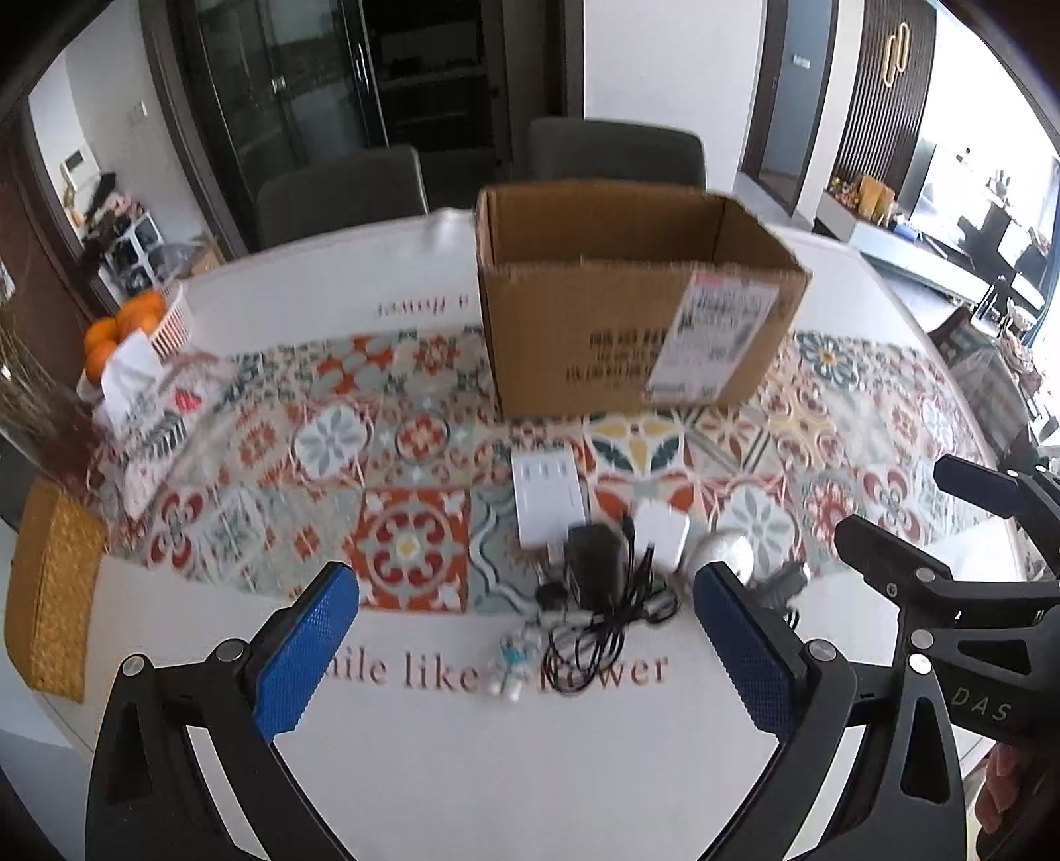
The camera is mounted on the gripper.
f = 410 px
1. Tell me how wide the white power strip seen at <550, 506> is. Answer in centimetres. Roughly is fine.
approx. 5 cm
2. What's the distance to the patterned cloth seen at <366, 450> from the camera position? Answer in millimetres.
approx. 351 mm
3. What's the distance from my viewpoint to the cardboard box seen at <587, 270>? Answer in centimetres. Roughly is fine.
approx. 22 cm
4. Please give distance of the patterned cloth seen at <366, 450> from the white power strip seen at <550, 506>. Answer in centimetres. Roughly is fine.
approx. 18 cm
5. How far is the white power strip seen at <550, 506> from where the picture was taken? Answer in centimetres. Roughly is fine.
approx. 30 cm
